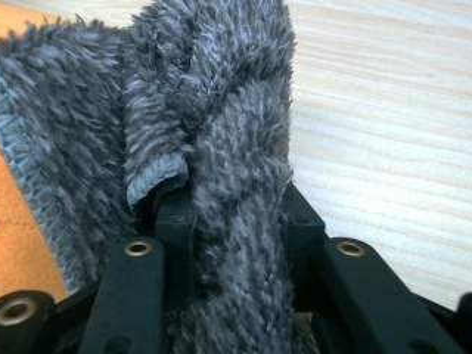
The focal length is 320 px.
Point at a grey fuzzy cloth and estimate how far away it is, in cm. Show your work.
Position in the image: (134, 111)
Opposite edges: (20, 187), (291, 173)
Size in pixels = sqrt((291 - 20)^2 + (187 - 173)^2) = 271 px
Actual size: about 7.3 cm
Depth = focal length * actual size / size in pixels = 320 * 7.3 / 271 = 8.6 cm
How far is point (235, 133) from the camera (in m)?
0.08
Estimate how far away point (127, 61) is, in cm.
9.8
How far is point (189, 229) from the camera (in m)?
0.07
